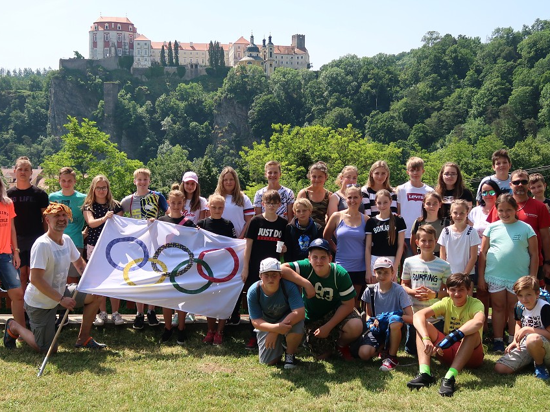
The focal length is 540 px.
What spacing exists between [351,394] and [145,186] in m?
3.90

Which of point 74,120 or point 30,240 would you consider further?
point 74,120

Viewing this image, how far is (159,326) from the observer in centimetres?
714

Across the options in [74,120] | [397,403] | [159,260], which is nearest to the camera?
[397,403]

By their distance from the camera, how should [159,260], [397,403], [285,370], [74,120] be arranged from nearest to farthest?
[397,403]
[285,370]
[159,260]
[74,120]

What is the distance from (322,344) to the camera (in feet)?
19.6

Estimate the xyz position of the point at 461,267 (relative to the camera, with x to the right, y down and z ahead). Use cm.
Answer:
(217, 71, 626)

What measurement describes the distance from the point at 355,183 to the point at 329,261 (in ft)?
5.54

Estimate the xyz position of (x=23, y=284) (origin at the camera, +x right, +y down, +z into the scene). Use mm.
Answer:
(-3345, 1049, 7112)

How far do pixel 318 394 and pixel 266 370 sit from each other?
0.79 meters

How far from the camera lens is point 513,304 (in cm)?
627

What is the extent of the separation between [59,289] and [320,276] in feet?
9.74

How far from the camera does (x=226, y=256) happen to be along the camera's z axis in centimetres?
681

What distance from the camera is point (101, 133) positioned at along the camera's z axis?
143ft

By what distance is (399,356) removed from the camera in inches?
240

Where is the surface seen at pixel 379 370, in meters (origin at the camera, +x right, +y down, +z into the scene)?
(1.09, 1.71, 5.59)

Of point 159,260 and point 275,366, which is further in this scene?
point 159,260

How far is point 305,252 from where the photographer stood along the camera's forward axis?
6399mm

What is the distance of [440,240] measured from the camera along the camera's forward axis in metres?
6.30

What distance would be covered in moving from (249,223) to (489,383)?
308 centimetres

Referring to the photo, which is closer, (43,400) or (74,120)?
(43,400)

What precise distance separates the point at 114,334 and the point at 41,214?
1.86 metres

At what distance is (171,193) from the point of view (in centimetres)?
690
